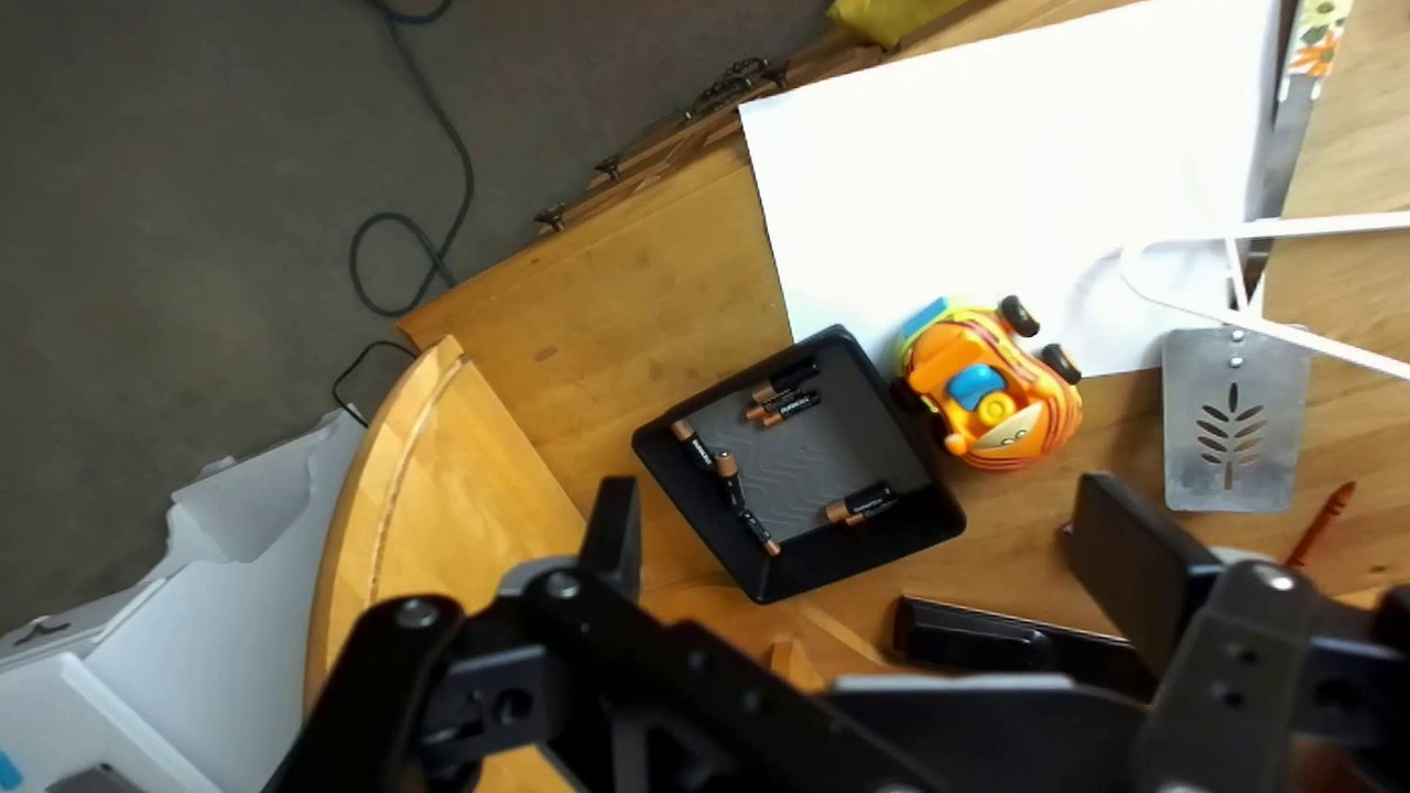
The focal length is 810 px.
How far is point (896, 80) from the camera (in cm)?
45.0
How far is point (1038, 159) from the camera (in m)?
0.45
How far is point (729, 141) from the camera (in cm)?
49.8
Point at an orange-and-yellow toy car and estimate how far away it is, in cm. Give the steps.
Location: (1000, 394)
Edges: (924, 310), (1049, 453)
Span in the image = √((1049 - 924)² + (453 - 310)²) = 190 px
Actual span ≈ 11.5 cm
Distance = focal length × actual span / span in the image = 810 × 11.5 / 190 = 49.0 cm
